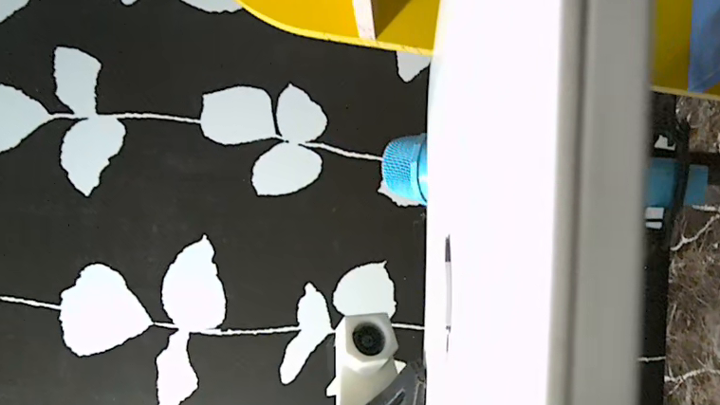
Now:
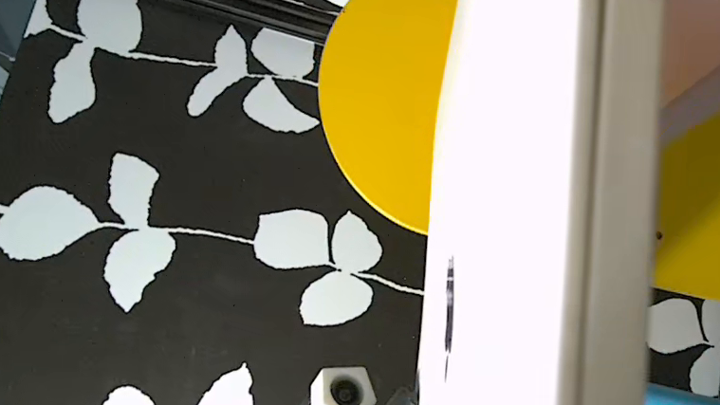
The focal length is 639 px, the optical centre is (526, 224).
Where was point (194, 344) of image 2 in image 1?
[155, 221]
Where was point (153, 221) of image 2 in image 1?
[101, 109]
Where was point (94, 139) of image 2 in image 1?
[34, 36]
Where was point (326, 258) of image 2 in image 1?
[273, 131]
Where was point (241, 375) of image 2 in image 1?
[203, 246]
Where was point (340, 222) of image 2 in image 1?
[282, 95]
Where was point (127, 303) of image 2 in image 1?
[86, 188]
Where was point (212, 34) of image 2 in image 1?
out of view
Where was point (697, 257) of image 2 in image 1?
hidden
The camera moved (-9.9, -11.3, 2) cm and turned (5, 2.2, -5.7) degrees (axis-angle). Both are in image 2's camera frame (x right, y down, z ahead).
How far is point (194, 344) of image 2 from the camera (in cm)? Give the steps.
In image 1: (155, 221)
Lens distortion: small, but non-square pixels can throw off triangulation
Depth by eye ≈ 73.9 cm
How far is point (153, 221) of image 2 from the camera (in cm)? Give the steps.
In image 1: (101, 109)
Lens distortion: small, but non-square pixels can throw off triangulation
Depth by eye ≈ 75.1 cm
